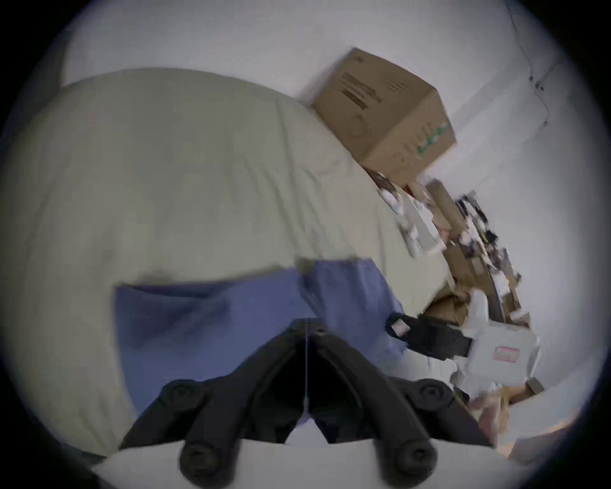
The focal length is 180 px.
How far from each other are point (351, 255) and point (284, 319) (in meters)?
0.20

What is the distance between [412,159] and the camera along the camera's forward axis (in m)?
0.78

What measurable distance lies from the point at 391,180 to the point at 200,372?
3.609 ft

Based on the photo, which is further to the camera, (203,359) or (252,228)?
(252,228)

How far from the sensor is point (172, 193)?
0.671ft

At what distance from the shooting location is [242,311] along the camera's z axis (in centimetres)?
18.9

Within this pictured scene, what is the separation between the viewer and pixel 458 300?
0.94m

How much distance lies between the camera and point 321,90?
84.1 cm

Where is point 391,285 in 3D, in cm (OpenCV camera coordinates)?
(19.7, 9.3, 38.2)

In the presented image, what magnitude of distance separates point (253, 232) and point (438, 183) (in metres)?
1.77

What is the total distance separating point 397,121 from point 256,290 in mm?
781

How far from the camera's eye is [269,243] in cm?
26.0

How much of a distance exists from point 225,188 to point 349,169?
47.7cm

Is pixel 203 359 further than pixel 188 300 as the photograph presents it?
No

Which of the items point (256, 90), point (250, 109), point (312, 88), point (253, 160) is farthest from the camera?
point (312, 88)

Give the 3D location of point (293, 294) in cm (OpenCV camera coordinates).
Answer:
(-1.6, 6.5, 23.5)

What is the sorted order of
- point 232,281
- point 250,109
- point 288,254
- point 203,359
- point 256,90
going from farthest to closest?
point 256,90 > point 250,109 > point 288,254 > point 232,281 > point 203,359

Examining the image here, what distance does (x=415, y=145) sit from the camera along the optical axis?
0.68m

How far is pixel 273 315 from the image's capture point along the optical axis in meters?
0.21

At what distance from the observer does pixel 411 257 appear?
541mm

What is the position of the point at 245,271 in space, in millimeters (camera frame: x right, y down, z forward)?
(-76, 33, 219)

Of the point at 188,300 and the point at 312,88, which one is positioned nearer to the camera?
the point at 188,300

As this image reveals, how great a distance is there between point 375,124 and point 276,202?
0.66 metres
